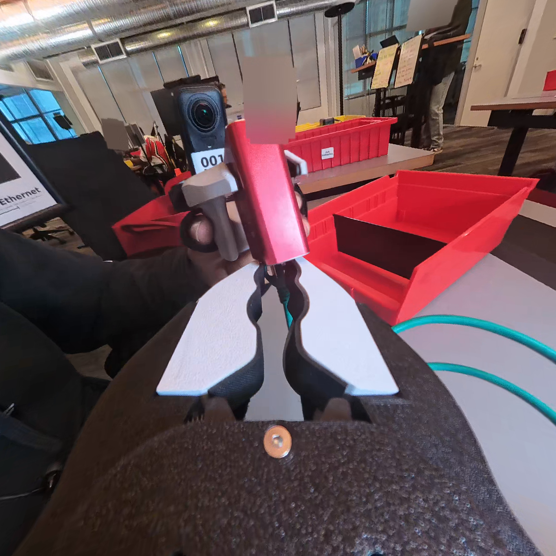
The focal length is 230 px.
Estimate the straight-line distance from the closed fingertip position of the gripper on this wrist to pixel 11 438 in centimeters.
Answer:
28.0

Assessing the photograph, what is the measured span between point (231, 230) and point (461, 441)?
0.142 meters

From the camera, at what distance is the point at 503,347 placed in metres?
0.250

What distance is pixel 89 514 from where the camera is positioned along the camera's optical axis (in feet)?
0.132

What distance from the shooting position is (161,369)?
0.068m

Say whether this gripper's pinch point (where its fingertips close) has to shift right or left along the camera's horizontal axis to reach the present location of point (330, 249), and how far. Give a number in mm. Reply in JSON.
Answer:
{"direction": "right", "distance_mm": 100}

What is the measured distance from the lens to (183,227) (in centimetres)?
17.2

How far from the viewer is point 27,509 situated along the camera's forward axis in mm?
184

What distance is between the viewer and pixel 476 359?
0.808ft

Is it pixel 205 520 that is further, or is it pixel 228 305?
pixel 228 305

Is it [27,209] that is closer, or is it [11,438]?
[11,438]

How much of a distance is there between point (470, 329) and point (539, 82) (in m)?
5.599

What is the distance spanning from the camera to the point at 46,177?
0.530 m

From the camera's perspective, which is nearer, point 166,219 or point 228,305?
point 228,305

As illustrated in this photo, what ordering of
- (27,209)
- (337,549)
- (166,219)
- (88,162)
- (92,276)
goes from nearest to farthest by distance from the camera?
1. (337,549)
2. (92,276)
3. (27,209)
4. (166,219)
5. (88,162)

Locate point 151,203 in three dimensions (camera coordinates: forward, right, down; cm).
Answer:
(103.5, -56.2, -33.1)

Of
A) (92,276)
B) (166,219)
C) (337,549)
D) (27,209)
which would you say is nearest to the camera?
(337,549)

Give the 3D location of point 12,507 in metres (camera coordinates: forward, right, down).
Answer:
(0.180, -0.206, 0.178)

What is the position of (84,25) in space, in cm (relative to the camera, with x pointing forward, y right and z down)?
(401.2, -333.4, -433.5)

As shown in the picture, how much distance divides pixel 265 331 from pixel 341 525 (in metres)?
0.297

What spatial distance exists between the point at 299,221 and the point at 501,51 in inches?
237.16

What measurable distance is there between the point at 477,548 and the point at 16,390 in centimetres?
34.0

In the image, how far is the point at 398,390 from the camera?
63mm

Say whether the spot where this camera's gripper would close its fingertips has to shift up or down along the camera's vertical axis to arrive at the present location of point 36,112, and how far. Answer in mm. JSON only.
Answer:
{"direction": "up", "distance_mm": 3427}

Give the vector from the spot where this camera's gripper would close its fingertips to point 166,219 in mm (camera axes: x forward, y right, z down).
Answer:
(561, -336, -168)

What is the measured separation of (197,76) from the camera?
15.546 ft

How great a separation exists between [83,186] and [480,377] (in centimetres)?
113.5
